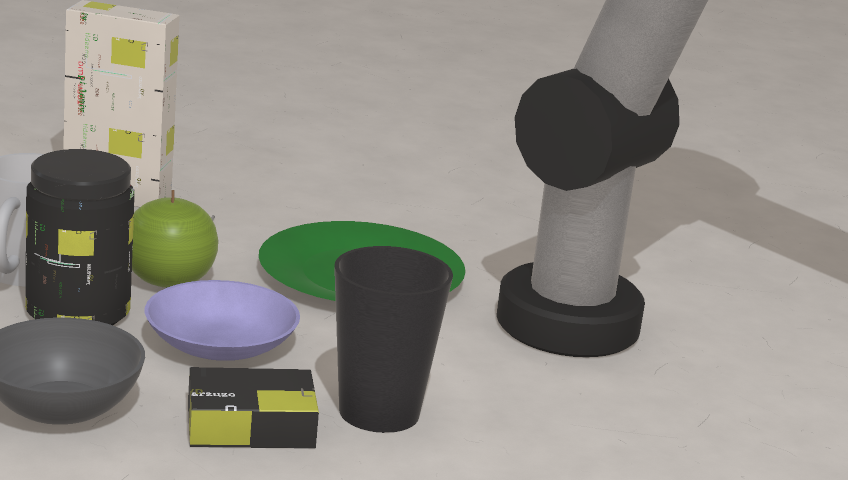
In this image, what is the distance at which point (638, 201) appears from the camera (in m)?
1.66

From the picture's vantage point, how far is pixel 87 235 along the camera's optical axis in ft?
4.07

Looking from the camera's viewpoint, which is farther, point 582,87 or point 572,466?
point 582,87

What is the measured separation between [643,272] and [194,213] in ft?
1.35

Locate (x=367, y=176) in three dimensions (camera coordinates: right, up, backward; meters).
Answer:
(-0.056, 0.063, -1.648)

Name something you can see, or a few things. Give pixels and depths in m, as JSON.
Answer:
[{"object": "cup", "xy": [387, 333], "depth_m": 1.138}]

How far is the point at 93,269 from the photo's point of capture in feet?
4.11

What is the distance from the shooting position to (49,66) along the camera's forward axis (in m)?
1.87

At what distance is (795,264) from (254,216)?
50.1 centimetres

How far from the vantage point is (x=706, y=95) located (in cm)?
202.1

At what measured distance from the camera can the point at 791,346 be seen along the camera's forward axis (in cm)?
138.0

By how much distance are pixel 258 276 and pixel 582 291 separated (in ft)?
0.91

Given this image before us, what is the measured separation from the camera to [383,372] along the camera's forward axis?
115.4 centimetres

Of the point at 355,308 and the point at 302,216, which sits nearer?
the point at 355,308

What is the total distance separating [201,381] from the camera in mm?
1159

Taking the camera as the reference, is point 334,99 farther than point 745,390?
Yes

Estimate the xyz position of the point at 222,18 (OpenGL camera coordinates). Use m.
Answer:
(-0.256, 0.281, -2.121)

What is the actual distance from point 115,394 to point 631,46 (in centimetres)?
44.9
